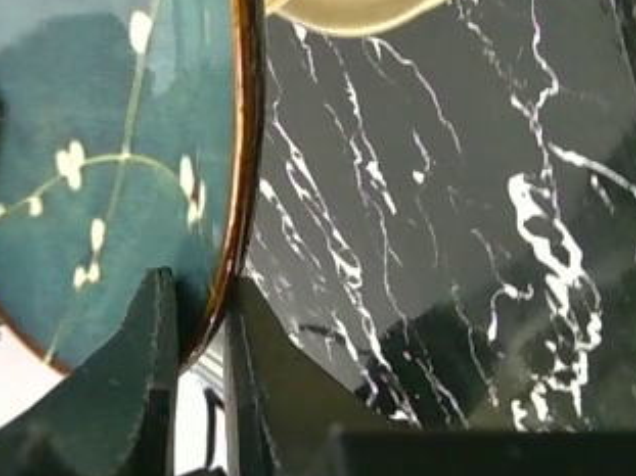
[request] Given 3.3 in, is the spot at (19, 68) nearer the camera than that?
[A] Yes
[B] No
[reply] [B]
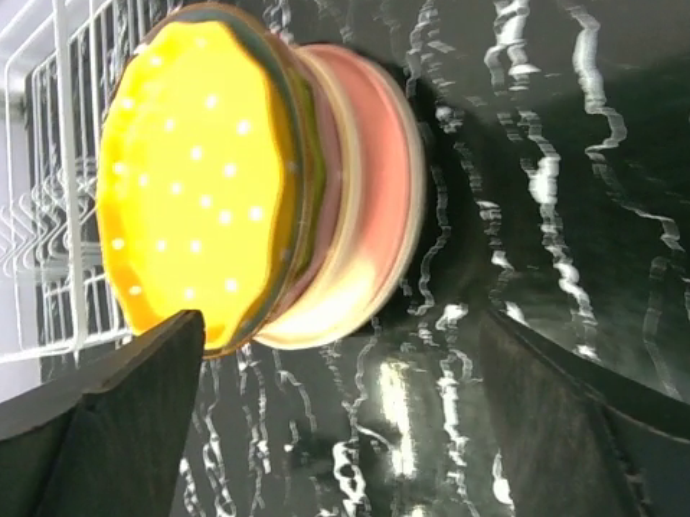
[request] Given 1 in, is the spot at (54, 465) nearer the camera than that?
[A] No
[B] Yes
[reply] [A]
